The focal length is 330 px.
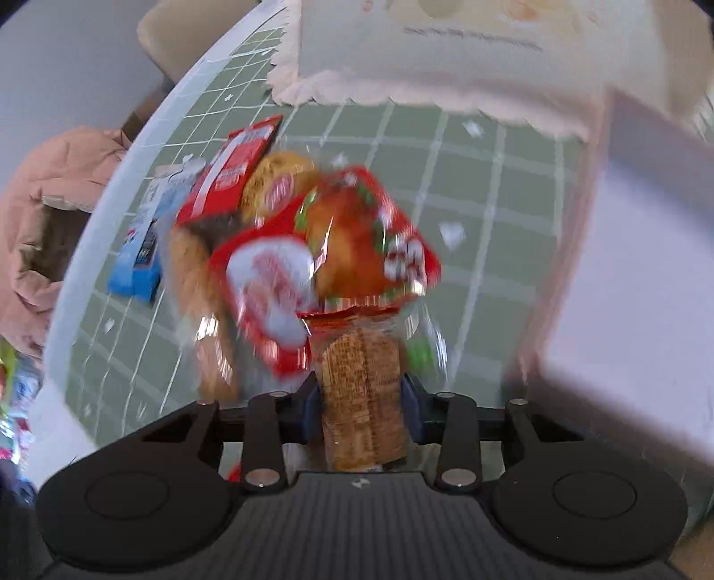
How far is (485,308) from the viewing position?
194 mm

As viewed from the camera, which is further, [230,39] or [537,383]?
[230,39]

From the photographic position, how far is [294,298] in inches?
7.85

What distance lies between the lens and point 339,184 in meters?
0.217

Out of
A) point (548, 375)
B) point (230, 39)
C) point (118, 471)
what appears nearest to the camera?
point (118, 471)

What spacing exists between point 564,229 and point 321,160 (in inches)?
7.83

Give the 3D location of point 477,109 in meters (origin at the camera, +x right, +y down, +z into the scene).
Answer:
(0.099, -0.164, 0.236)

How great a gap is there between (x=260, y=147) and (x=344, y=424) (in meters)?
0.245

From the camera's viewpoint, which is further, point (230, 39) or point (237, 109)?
point (230, 39)

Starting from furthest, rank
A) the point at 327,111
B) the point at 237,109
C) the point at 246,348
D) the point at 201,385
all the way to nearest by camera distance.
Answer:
the point at 237,109 > the point at 327,111 > the point at 246,348 > the point at 201,385

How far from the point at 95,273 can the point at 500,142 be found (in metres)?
0.461

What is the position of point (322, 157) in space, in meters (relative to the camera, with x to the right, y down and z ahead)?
(-0.033, -0.124, 0.265)

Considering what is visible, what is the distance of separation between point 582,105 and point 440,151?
0.133m

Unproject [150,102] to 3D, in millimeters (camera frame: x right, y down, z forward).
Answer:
(-1193, -1135, 1352)

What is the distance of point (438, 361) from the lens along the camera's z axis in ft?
0.630

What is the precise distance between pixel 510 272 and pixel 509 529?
178 mm

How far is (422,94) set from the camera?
25.2 cm

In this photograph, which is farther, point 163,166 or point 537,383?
point 163,166

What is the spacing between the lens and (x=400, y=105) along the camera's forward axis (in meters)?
0.261

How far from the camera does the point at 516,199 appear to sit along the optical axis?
8.21 inches

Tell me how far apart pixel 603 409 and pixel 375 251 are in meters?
0.154

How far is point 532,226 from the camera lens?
0.200 meters

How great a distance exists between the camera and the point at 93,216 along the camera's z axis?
1.208ft
